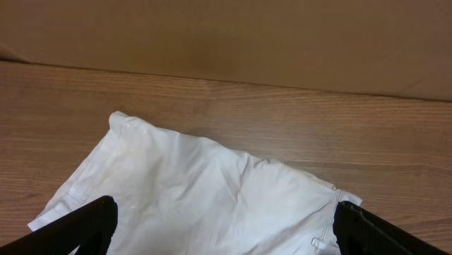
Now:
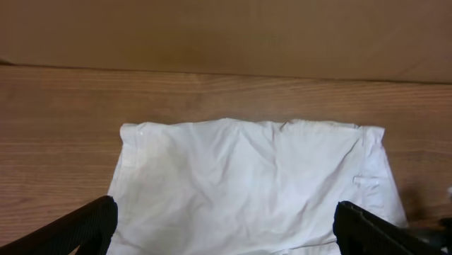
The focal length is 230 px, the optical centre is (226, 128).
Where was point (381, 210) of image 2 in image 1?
hidden
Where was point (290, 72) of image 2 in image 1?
[296, 83]
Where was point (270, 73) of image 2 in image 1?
[277, 83]
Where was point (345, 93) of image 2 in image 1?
[348, 106]
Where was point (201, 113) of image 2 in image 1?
[208, 119]
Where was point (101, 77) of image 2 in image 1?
[112, 79]
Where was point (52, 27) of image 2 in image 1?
[71, 30]
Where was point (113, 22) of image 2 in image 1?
[131, 27]
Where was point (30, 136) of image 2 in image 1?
[40, 133]
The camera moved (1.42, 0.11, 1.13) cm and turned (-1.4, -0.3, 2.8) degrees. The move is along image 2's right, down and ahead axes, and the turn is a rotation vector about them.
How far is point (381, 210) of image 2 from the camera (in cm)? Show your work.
In image 1: hidden, so can't triangulate
Depth ≈ 43.3 cm
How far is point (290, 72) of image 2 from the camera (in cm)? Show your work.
In image 1: (296, 83)
Lens distortion: small
Without the rotation = (296, 83) rotated by (1.4, 0.3, -2.8) degrees = (295, 74)
Parallax in x = 295 − 290 = 5 px, too small to triangulate
Depth ≈ 47.7 cm
